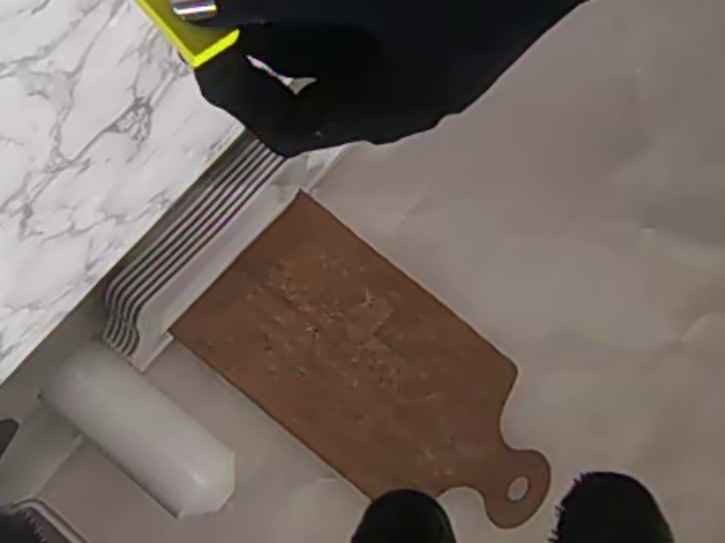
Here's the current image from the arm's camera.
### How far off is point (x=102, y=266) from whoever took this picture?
25.2 inches

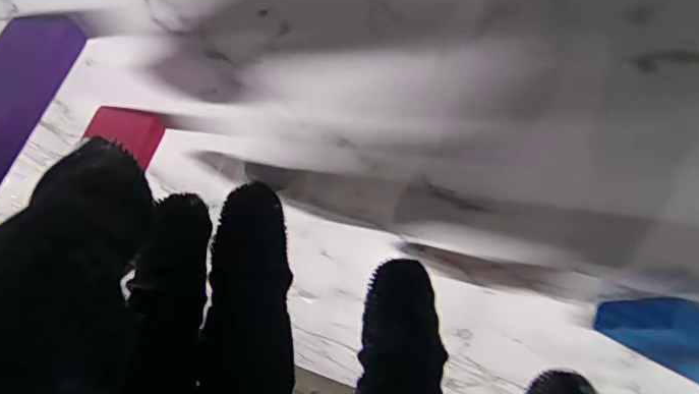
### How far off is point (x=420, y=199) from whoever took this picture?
4.9 inches

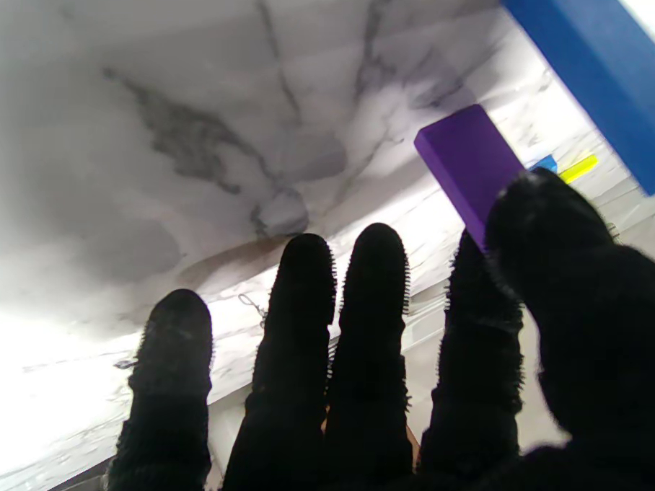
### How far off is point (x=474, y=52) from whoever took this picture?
3.2 inches

